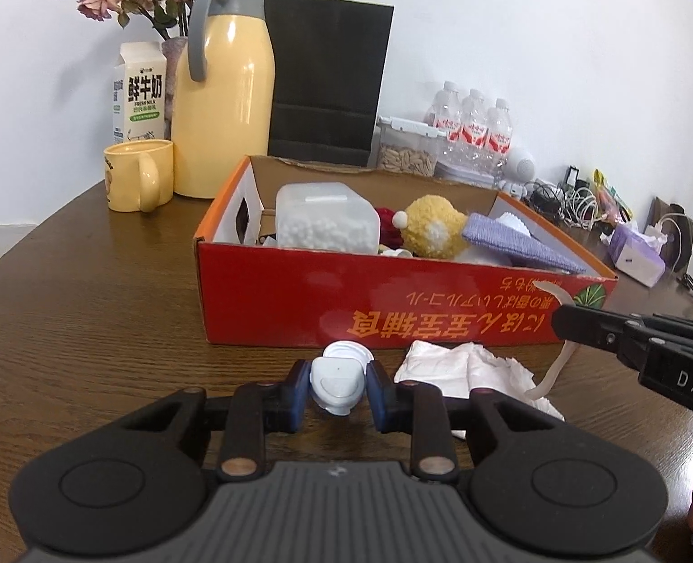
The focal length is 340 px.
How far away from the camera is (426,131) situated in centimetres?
50.3

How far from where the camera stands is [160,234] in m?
0.308

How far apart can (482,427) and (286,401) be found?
5.8 cm

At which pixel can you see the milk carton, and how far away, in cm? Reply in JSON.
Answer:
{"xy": [139, 92], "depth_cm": 37.5}

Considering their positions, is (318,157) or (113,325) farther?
(318,157)

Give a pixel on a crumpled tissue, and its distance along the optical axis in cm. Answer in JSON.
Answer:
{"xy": [468, 372], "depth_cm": 19.4}

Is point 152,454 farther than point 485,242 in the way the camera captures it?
No

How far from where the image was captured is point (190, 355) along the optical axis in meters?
0.186

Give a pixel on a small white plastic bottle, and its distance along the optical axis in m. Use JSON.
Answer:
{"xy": [337, 383], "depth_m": 0.138}

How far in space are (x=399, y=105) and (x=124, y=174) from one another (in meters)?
0.519

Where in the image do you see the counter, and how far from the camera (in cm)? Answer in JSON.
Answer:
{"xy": [93, 327], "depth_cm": 18.3}

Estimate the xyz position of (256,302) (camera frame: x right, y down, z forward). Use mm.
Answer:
(-49, 11, 180)

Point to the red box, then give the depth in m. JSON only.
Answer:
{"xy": [387, 300], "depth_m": 0.192}

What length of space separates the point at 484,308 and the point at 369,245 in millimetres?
87

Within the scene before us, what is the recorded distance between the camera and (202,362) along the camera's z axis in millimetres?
183

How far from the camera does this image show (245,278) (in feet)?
0.561

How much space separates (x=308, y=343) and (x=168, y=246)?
187mm

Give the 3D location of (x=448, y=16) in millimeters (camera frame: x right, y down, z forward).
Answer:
(211, -539, 504)

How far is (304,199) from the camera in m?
0.209

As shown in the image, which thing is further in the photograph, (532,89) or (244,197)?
(532,89)

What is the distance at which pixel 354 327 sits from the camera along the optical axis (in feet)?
0.657

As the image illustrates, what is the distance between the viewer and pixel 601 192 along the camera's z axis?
69.5 cm
